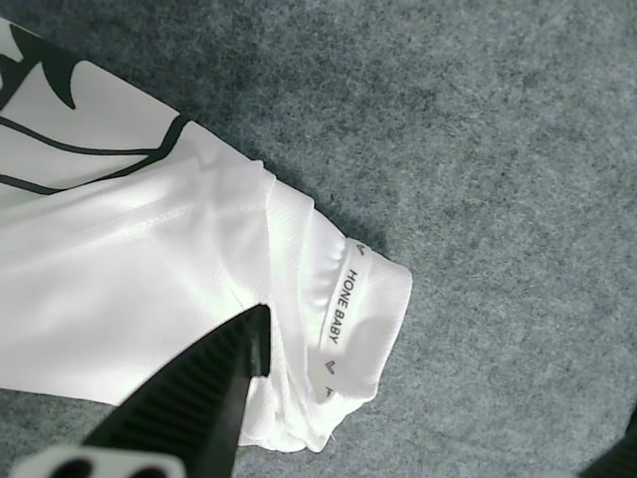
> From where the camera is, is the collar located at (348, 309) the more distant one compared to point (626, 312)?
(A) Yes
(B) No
B
